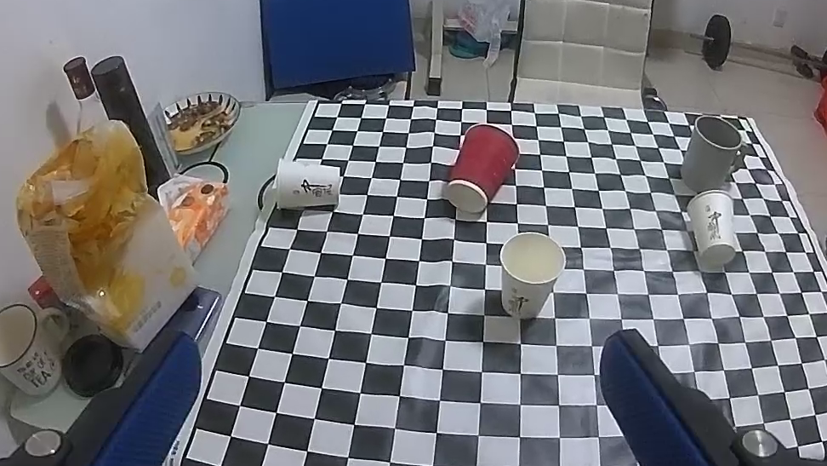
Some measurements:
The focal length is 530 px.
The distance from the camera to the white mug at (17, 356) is 497 millimetres.
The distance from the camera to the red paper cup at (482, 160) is 723 millimetres.
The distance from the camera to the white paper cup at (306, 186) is 725 millimetres.
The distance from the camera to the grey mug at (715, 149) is 693 millimetres.
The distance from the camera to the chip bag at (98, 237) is 487 millimetres.
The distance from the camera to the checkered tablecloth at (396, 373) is 559 millimetres.
